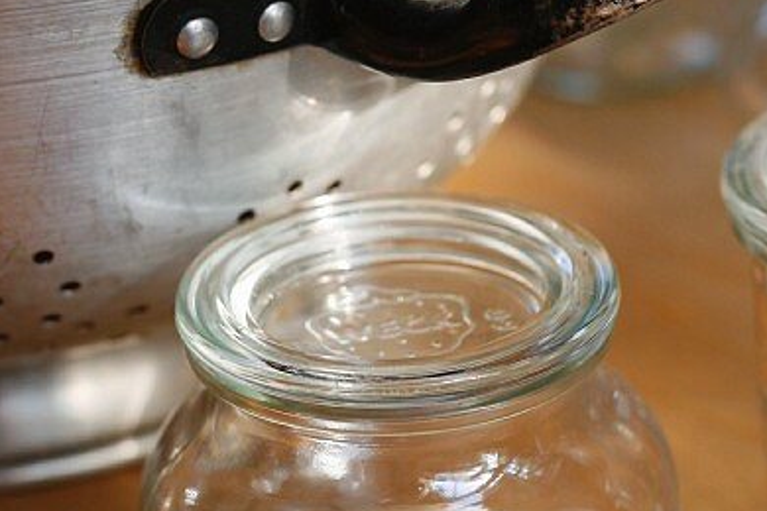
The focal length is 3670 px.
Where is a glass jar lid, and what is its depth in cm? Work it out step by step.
Position in the image: (398, 305)
Opposite edges: (177, 319), (614, 297)
Apparent span = √((614 - 177)² + (319 - 297)²) = 438 px
Real span ≈ 7.2 cm
Depth = focal length · real span / apparent span = 3670 · 7.2 / 438 = 60.3 cm
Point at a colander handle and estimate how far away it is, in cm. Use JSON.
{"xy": [498, 8], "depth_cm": 60.4}
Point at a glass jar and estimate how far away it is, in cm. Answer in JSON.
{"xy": [404, 464], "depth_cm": 57.7}
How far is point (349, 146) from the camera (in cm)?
64.8
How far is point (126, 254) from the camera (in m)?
0.63
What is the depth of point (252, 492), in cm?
58.3
